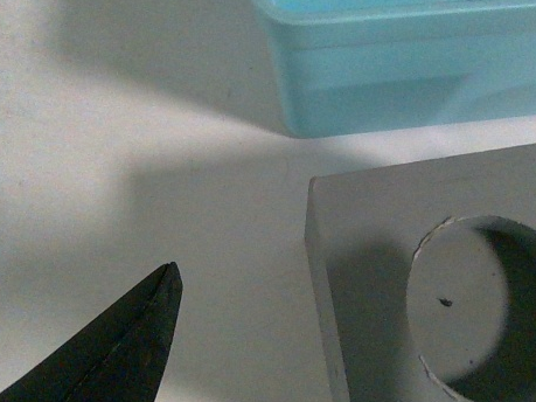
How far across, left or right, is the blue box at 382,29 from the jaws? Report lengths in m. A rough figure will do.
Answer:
0.01 meters right, roughly.
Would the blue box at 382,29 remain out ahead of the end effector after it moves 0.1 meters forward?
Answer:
no
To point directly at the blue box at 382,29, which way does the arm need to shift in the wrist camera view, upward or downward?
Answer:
Up, in its own frame.
